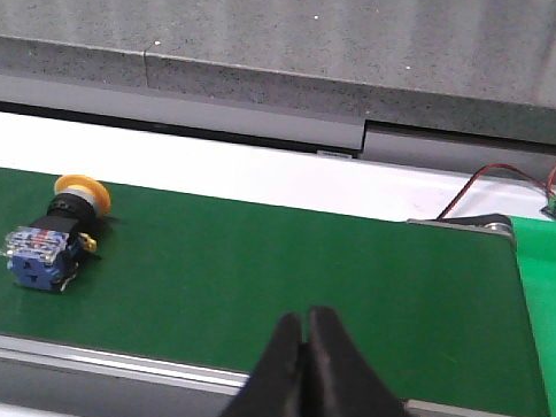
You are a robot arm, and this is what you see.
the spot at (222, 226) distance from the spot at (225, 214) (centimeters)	1.5
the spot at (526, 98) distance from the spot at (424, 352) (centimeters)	31.5
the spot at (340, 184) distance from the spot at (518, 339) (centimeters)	27.1
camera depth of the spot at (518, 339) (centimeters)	33.3
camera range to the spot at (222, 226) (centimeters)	40.7
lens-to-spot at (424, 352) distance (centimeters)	32.5
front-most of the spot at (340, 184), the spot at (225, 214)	spot at (225, 214)
